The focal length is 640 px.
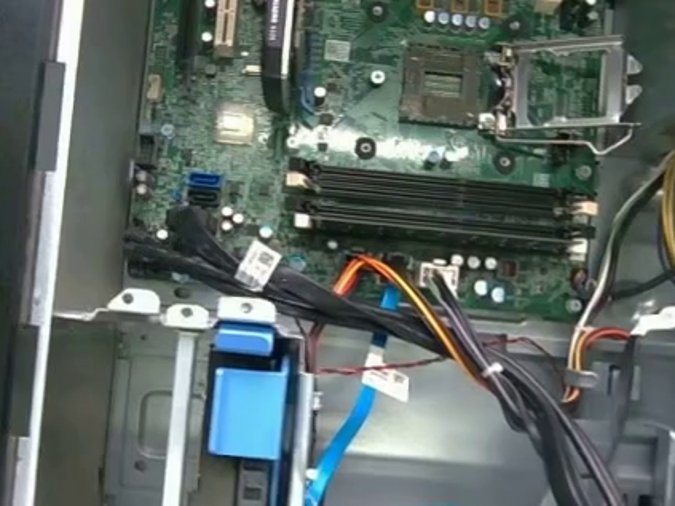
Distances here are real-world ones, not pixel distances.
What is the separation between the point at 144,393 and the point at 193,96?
16.1 centimetres

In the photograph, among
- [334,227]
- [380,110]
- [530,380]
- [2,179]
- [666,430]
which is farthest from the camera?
[380,110]

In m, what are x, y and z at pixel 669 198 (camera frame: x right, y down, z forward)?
(0.168, -0.027, 0.327)

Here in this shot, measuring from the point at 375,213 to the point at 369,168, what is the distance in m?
0.03

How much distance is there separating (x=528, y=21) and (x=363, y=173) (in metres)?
0.12

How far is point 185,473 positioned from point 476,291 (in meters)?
0.19

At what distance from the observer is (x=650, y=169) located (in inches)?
14.15

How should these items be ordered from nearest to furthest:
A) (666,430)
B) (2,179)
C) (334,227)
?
(2,179) → (666,430) → (334,227)

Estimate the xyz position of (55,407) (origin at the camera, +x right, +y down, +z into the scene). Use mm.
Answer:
(-115, 63, 248)

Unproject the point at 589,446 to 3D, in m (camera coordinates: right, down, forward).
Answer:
(0.104, 0.079, 0.256)

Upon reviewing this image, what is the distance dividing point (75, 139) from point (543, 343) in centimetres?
25.3

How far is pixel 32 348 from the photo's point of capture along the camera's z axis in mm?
175

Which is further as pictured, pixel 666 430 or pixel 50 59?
pixel 666 430

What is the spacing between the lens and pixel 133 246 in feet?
0.98

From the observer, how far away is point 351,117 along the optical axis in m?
0.34

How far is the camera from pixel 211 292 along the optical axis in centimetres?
33.0

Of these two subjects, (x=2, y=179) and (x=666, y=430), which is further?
(x=666, y=430)

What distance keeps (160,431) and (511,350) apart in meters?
0.20

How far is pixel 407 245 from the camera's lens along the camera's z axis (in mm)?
333

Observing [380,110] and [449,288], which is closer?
[449,288]

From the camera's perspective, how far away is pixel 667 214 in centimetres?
32.4

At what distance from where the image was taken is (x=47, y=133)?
18.1cm

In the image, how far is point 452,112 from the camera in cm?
34.7
